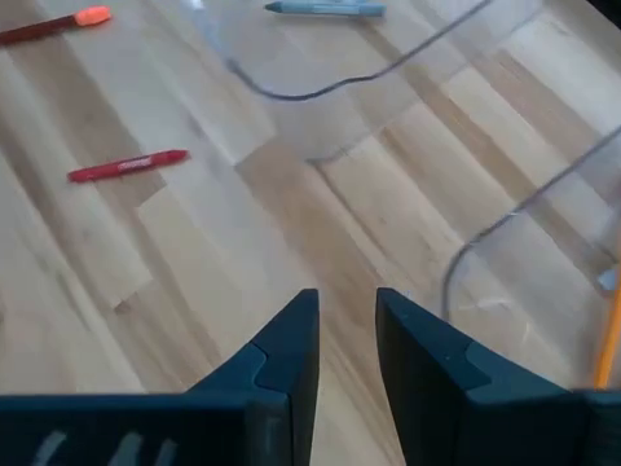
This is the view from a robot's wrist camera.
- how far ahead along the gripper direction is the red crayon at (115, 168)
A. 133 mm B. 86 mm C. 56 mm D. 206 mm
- D.
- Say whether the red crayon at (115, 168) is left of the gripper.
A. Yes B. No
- A.
